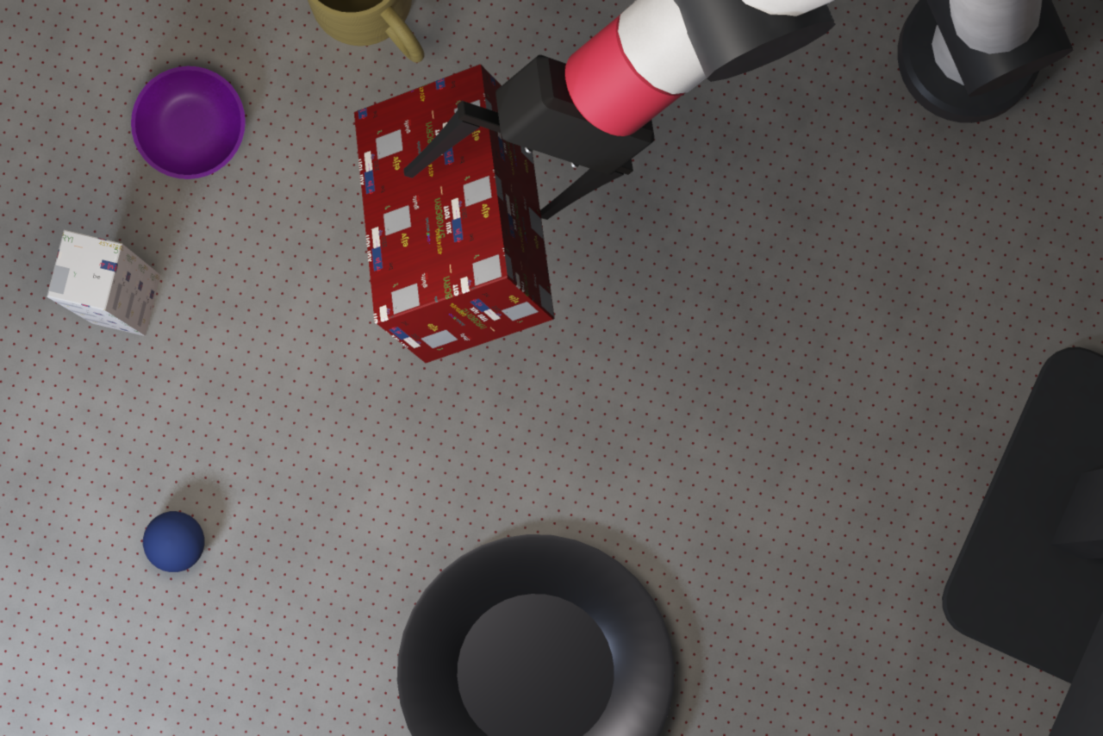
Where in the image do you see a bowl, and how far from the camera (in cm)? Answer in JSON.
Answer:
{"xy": [188, 122], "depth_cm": 198.6}

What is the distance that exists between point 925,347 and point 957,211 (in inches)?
3.94

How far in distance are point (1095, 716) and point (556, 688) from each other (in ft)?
1.376

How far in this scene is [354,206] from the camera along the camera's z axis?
1.986 meters

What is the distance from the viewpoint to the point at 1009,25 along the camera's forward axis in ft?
5.569

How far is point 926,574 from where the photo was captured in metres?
1.965

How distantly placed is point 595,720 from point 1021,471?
0.346 metres

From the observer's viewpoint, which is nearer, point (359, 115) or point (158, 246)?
point (359, 115)

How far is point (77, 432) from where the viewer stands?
6.471ft

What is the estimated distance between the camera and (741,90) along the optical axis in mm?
1992

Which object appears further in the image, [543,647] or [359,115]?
[543,647]

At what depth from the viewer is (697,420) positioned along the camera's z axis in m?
1.973

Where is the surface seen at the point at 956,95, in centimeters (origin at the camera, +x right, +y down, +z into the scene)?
(28.4, -19.1, 195.7)

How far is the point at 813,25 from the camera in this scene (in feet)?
4.868

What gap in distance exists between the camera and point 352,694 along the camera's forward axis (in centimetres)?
195.8

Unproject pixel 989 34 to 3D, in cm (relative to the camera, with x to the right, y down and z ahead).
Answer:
(27.2, -20.7, 173.0)

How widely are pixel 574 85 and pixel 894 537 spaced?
0.536 m
